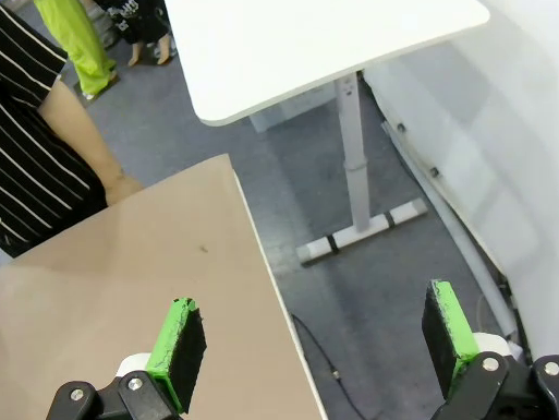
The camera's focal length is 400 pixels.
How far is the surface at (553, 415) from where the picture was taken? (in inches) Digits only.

2.6

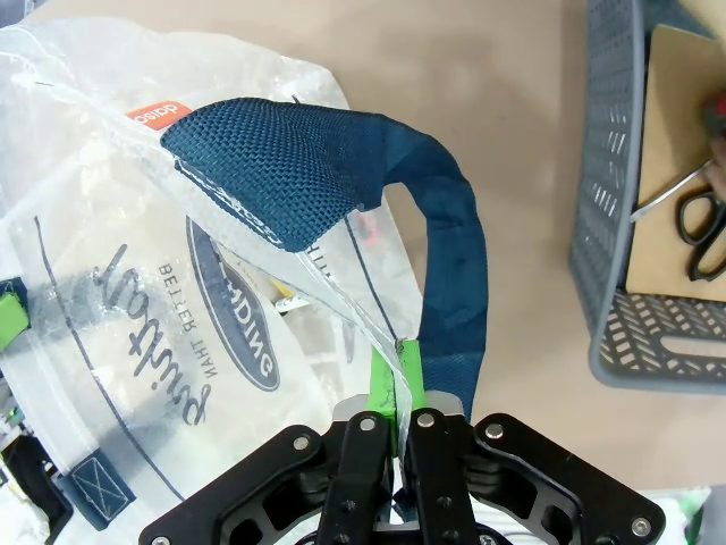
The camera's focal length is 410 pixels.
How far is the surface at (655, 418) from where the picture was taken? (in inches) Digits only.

11.6

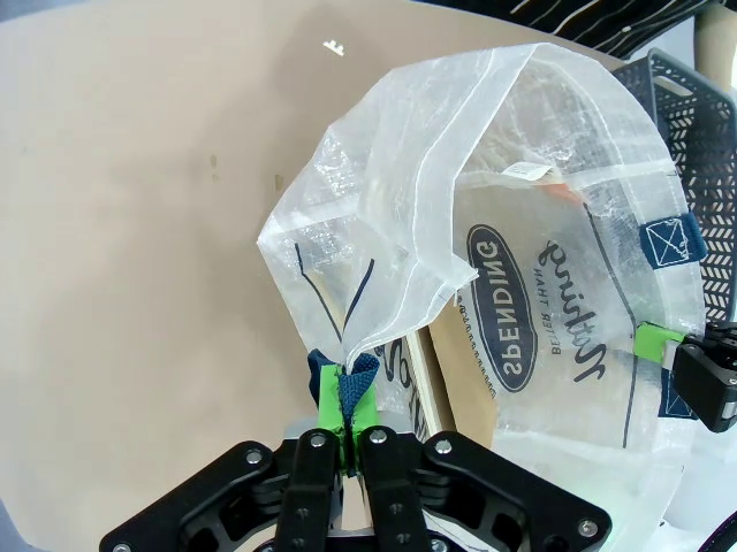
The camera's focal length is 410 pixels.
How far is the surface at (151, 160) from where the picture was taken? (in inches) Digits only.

12.0

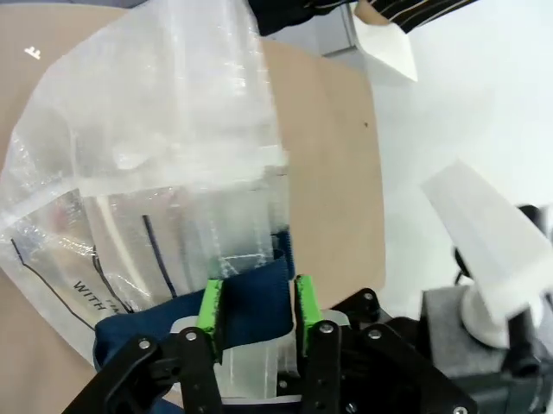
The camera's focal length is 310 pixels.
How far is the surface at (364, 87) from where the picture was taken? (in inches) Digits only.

28.8

